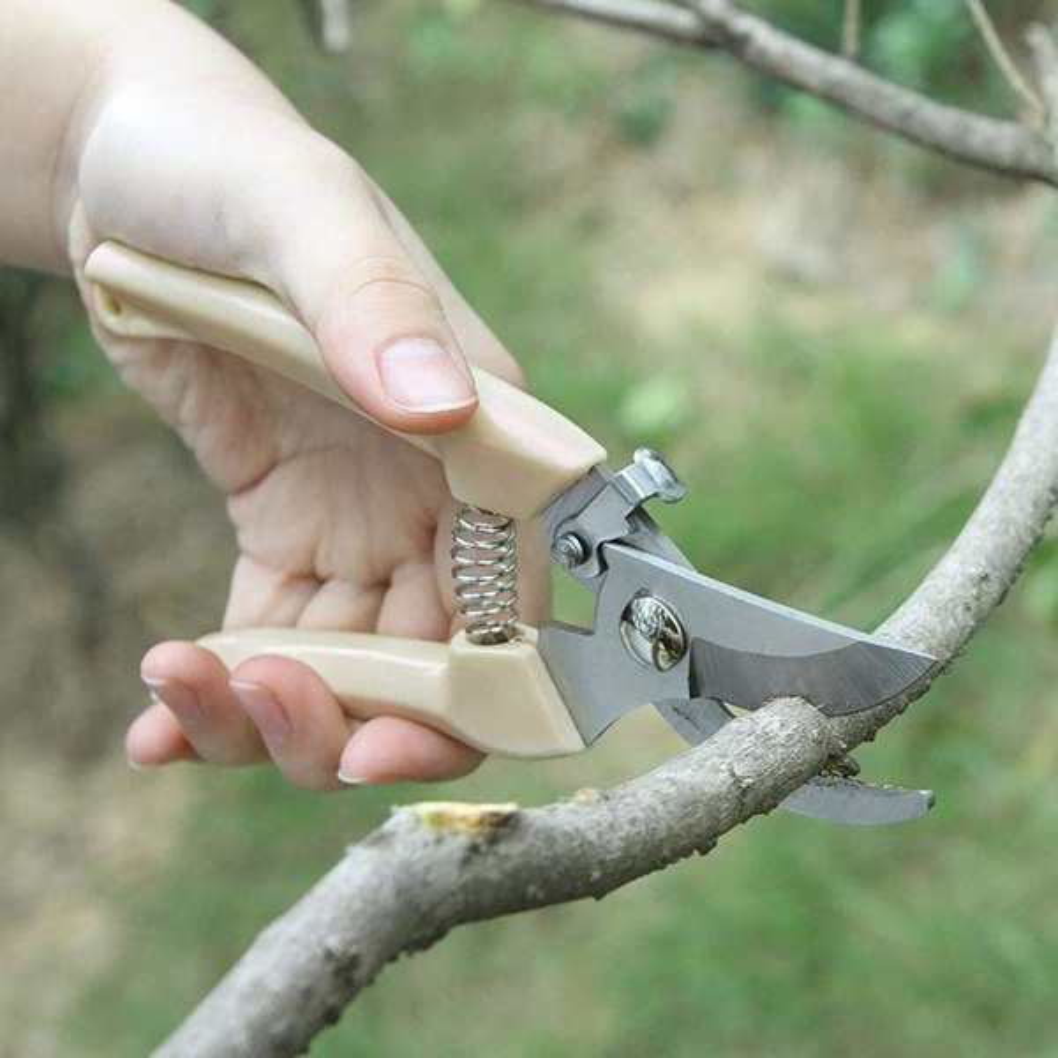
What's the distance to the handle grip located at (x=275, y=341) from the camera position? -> That's 46.2 cm.
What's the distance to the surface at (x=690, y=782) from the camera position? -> That's 34.5 cm.
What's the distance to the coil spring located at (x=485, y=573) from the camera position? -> That's 46.3 cm.
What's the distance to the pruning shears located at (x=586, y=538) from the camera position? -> That's 43.6 cm.
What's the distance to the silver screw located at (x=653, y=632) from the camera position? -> That's 42.6 cm.
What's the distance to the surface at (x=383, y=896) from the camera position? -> That's 31.1 cm.
